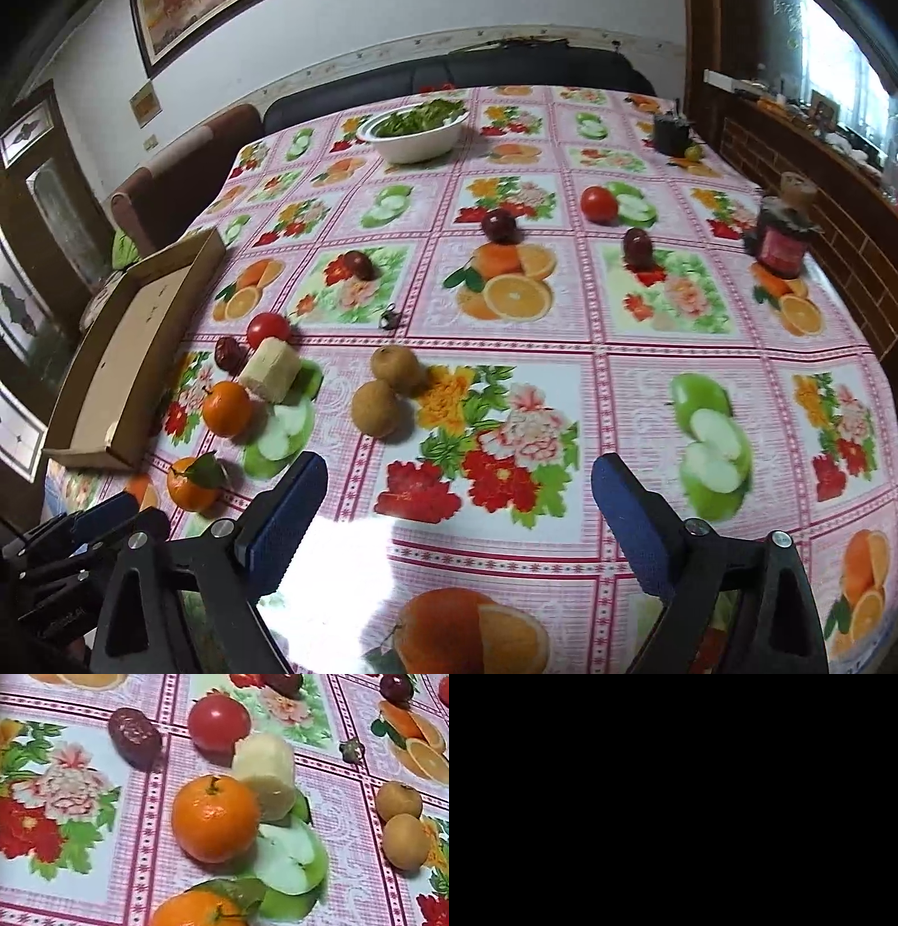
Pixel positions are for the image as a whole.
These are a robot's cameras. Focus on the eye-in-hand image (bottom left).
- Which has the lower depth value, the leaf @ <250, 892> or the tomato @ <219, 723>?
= leaf
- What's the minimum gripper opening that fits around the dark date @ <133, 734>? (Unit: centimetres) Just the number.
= 2.2
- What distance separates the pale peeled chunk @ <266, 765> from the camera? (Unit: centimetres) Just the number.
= 18.6
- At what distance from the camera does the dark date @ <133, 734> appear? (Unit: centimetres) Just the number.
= 19.7
